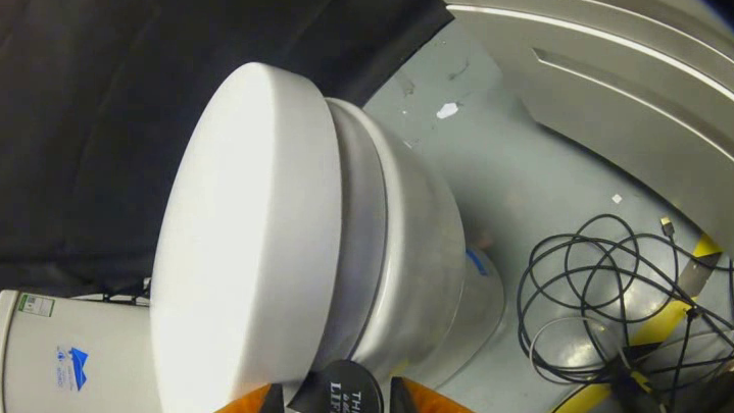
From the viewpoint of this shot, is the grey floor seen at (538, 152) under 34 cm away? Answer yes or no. No
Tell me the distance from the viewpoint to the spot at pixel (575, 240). 37.6 cm
